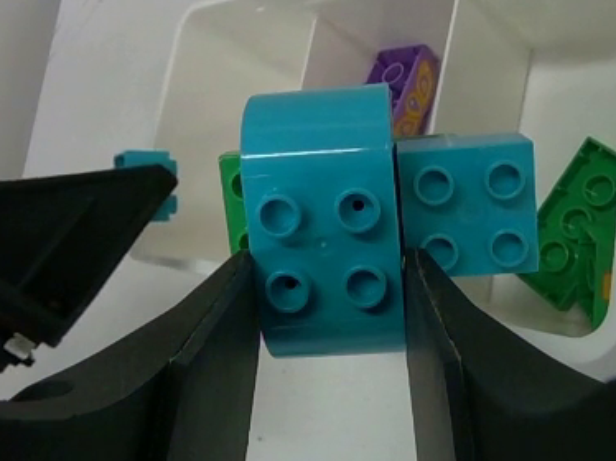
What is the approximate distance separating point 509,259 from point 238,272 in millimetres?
62

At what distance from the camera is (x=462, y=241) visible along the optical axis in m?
0.146

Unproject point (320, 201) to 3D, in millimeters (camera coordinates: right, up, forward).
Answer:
(3, 6, 133)

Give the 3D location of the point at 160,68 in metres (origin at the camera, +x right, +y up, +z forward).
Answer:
(-0.127, 0.141, 0.565)

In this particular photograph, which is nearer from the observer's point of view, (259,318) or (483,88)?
(259,318)

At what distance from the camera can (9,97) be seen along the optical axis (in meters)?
0.820

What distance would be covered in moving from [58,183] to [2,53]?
2.150 ft

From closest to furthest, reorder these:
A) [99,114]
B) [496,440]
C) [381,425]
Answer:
[496,440]
[381,425]
[99,114]

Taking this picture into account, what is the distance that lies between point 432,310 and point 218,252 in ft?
0.941

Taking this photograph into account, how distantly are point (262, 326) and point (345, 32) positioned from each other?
22.0 cm

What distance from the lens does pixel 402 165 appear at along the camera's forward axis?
0.144m

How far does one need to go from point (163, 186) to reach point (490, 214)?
0.175 metres

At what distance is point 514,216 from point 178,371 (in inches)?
3.52

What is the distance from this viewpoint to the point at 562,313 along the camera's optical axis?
0.864 ft

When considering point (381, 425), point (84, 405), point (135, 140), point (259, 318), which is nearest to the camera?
point (84, 405)

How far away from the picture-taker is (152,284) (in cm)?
50.4

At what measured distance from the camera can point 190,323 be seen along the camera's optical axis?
0.337ft

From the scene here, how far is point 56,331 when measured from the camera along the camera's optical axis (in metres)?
0.251

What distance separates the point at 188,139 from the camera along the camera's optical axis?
367mm

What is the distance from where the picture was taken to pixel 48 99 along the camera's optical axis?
74.7cm

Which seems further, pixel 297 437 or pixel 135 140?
pixel 135 140

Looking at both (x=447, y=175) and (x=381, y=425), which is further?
(x=381, y=425)

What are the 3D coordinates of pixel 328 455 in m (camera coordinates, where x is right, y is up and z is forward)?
(0.011, -0.116, 0.346)
